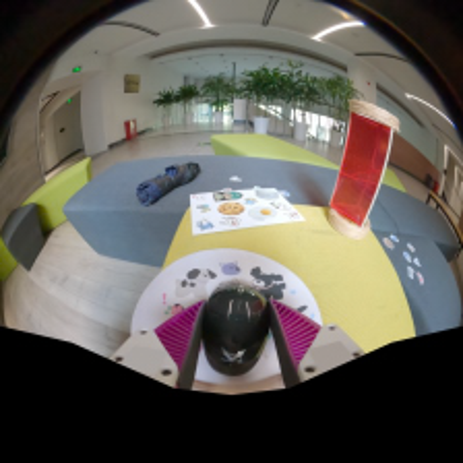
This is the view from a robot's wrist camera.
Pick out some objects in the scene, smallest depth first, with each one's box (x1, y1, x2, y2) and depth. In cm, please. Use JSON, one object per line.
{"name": "white illustrated paper sheet", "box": [190, 186, 306, 236], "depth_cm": 34.9}
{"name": "folded blue umbrella", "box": [136, 163, 200, 207], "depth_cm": 50.0}
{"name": "lime green bench", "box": [211, 134, 405, 192], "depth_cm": 95.8}
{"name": "white plant pot", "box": [254, 118, 269, 134], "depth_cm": 317.0}
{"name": "white plant pot", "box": [331, 130, 343, 147], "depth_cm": 320.2}
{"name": "white plant pot", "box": [294, 122, 308, 141], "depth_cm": 322.7}
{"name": "red fire extinguisher box", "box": [124, 120, 136, 141], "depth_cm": 369.0}
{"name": "white plant pot", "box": [234, 99, 246, 120], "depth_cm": 388.9}
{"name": "green potted plant", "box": [200, 74, 232, 124], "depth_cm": 438.0}
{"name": "green potted plant", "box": [176, 85, 200, 124], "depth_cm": 440.1}

